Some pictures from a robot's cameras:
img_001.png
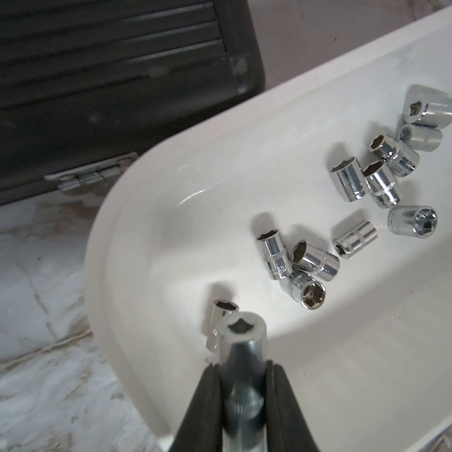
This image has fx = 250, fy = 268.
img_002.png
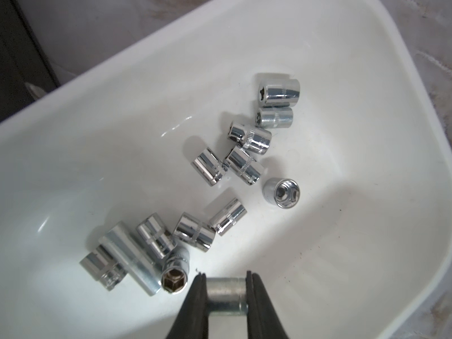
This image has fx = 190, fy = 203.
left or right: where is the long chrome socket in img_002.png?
Left.

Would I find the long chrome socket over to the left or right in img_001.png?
Right.

